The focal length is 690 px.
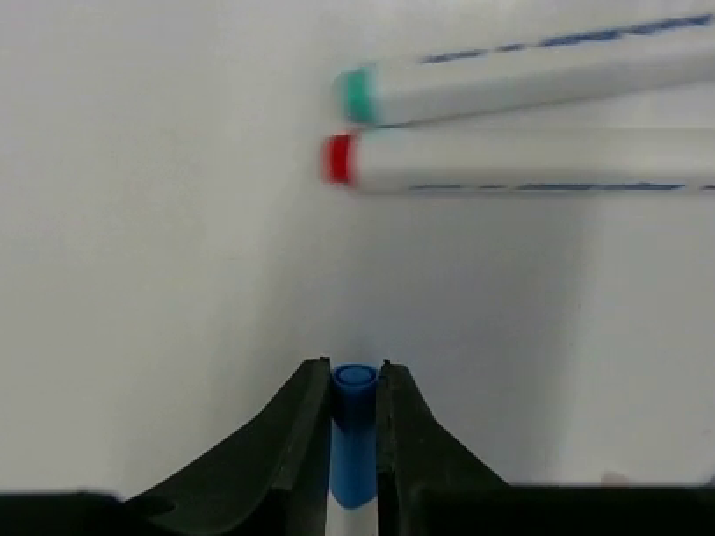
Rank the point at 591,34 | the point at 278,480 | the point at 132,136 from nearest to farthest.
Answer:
1. the point at 278,480
2. the point at 591,34
3. the point at 132,136

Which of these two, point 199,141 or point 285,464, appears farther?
point 199,141

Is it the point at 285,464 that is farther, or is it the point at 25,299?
the point at 25,299

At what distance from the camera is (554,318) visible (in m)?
0.15

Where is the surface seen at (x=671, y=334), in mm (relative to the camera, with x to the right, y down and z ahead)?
(70, 15, 149)

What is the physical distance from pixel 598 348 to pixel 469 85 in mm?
65

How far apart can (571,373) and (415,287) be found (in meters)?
0.04

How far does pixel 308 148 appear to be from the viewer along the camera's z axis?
150 mm

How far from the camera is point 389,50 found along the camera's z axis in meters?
0.14

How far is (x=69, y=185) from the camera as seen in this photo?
0.16m

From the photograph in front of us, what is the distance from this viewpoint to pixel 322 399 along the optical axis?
0.12m

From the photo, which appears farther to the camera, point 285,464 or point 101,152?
point 101,152

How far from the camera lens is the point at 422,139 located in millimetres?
145

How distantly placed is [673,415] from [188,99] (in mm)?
130

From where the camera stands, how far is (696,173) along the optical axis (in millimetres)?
136

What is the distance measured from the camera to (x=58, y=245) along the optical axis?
165mm

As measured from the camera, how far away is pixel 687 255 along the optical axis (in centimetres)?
14.4

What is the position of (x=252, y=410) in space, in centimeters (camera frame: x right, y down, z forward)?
(-2.6, 3.5, 17.0)

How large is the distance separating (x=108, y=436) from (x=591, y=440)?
12.1cm

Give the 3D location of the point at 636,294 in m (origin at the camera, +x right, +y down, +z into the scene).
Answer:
(0.061, 0.006, 0.148)

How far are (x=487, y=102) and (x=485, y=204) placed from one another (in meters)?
0.02

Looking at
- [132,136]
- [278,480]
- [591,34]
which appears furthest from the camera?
[132,136]
